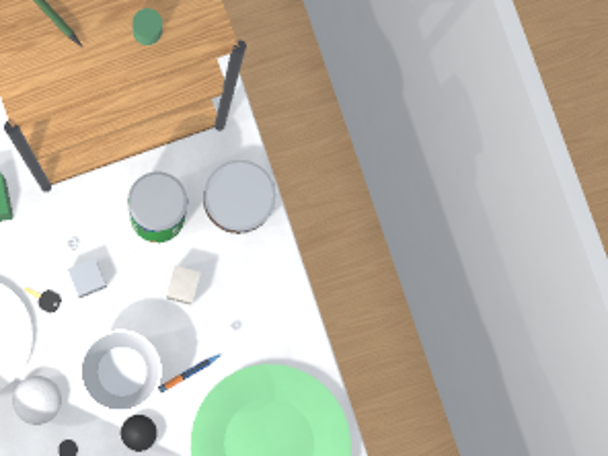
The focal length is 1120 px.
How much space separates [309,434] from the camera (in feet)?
4.369

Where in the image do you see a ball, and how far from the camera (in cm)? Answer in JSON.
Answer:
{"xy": [38, 399], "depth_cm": 124.4}

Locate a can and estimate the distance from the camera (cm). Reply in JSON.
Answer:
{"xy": [157, 206], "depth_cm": 122.5}

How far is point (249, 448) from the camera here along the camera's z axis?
4.331ft

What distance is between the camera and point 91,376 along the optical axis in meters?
1.271

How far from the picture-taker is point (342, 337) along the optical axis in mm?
2111

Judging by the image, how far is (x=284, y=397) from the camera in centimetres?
133.2

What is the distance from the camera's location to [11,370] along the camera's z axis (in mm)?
1284

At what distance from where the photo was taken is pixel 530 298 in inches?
58.61
